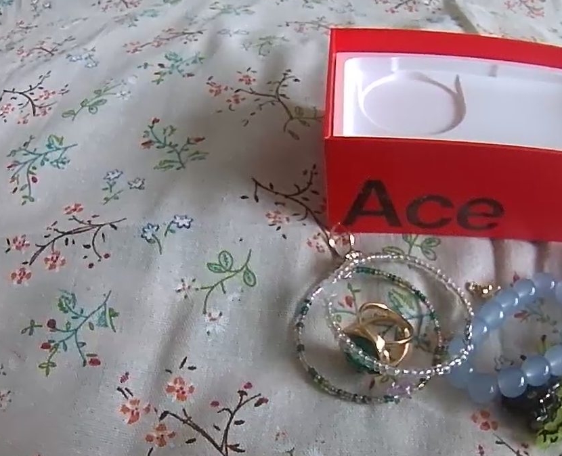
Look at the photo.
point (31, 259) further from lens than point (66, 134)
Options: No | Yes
No
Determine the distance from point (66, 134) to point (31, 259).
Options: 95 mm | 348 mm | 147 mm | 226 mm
95 mm
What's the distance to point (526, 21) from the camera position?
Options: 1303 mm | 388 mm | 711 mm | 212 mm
388 mm
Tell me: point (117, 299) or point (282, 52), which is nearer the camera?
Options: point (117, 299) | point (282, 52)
point (117, 299)
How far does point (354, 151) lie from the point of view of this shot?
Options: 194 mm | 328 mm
194 mm
